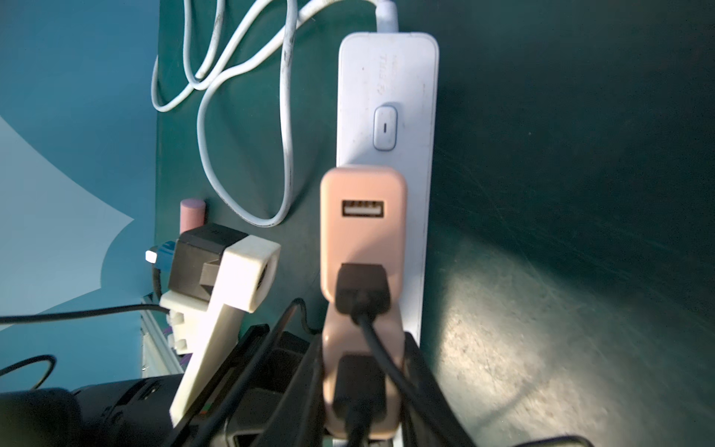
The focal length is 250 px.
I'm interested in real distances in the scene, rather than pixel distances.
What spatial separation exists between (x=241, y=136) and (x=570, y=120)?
0.836ft

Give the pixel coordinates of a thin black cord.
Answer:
[377,349]

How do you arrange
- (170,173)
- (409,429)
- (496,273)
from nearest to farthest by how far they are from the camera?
(409,429) → (496,273) → (170,173)

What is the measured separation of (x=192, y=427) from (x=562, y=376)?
17.6 centimetres

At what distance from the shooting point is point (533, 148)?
11.3 centimetres

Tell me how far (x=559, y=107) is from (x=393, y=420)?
0.127 meters

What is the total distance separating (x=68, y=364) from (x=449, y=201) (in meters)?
0.729

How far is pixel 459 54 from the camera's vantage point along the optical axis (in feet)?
0.421

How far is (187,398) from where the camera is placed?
127 mm

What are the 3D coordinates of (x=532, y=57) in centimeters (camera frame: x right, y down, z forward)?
(7.8, -6.3, 11.1)

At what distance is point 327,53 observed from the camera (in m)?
0.179

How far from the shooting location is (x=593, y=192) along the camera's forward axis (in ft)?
0.336

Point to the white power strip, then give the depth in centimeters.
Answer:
[386, 77], 10.0 centimeters

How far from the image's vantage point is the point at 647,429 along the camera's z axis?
9.8 cm

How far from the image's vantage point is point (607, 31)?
9.7 cm

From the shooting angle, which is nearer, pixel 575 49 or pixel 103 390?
pixel 575 49

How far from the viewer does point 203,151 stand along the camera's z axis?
0.841 ft

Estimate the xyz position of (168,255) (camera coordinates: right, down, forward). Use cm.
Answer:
(-10.6, 2.3, 14.0)

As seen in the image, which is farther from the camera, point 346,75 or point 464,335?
point 464,335
